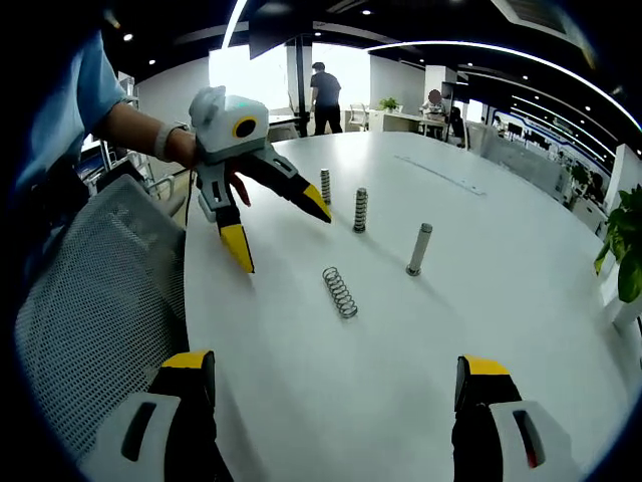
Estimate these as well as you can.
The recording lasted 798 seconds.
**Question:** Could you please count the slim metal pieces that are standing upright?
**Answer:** There are three slim metal pieces standing upright.

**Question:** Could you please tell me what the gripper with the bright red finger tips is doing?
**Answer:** Its finger tips are yellow, not red.

**Question:** Looking at this photo, is the spot at pixel (502, 347) or the spot at pixel (196, 215) farther from where the picture was taken?
**Answer:** The spot at pixel (196, 215).

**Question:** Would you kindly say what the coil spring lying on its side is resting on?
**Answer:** The coil spring is resting on the white table.

**Question:** What's the distance from my viewpoint to the spring at (338, 291), in centimetres? A rough figure will do.
**Answer:** 20 centimetres.

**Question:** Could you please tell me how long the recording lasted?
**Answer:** The recording lasted 798 seconds.

**Question:** What's the distance from my viewpoint to the pin at (418, 248), in centimetres? A rough figure will do.
**Answer:** 20 centimetres.

**Question:** Can you tell how far the spot at pixel (301, 379) is from the camera, in centimetres? A rough figure will do.
**Answer:** 14 centimetres.

